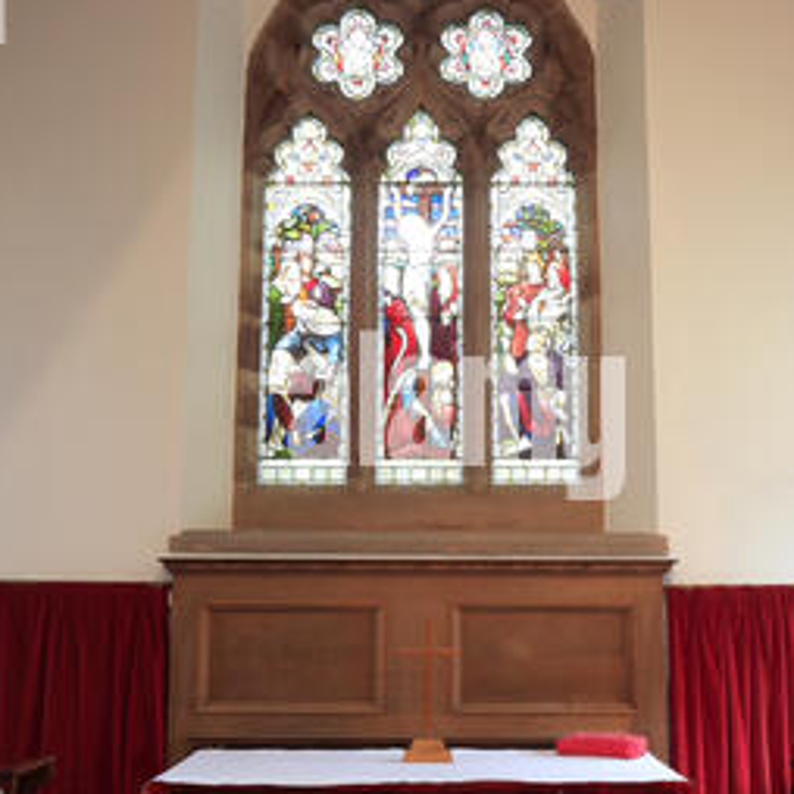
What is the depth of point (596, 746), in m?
4.934
